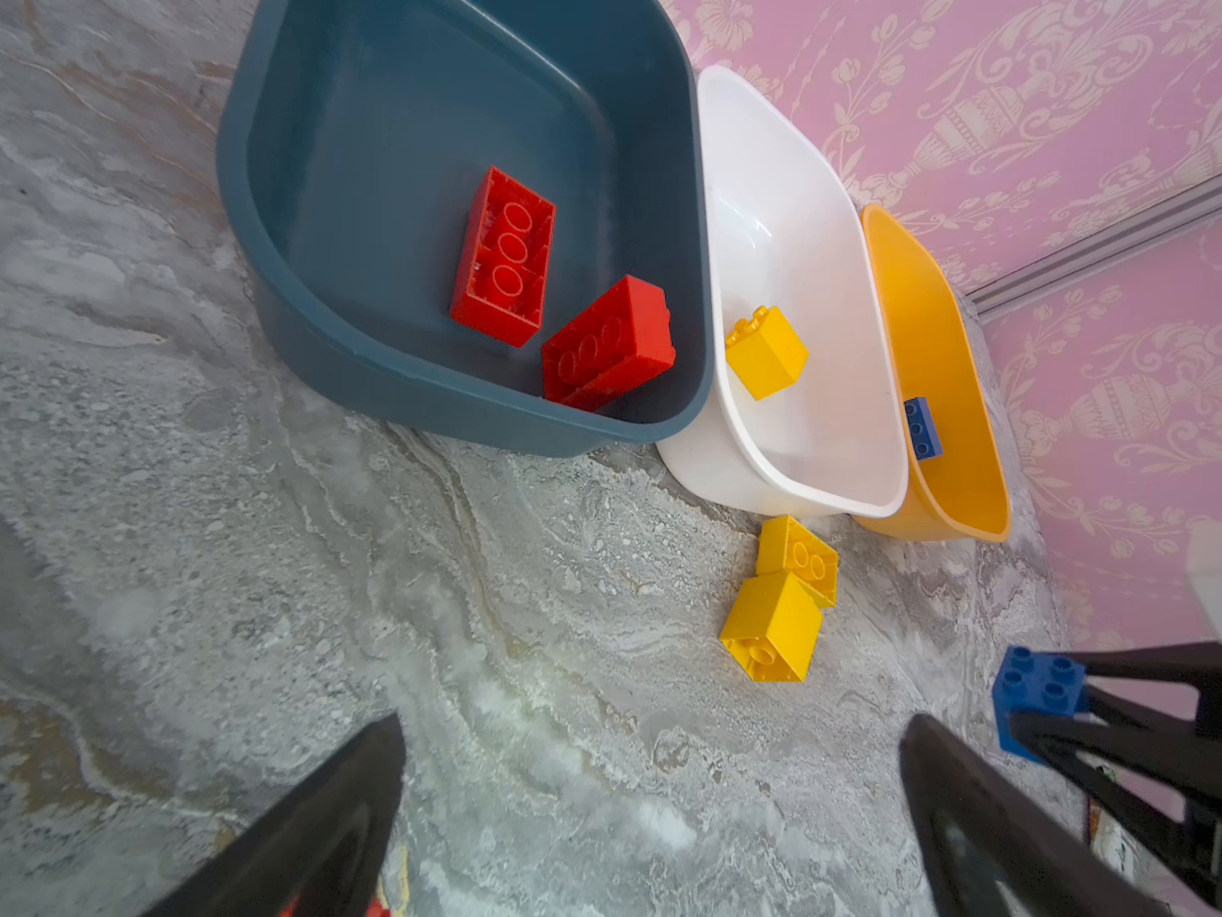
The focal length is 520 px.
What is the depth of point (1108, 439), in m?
0.67
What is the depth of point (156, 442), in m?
0.15
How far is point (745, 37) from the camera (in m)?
0.43
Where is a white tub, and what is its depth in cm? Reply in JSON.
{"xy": [798, 453], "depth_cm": 34.9}
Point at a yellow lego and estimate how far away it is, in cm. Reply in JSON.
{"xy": [767, 354], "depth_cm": 31.1}
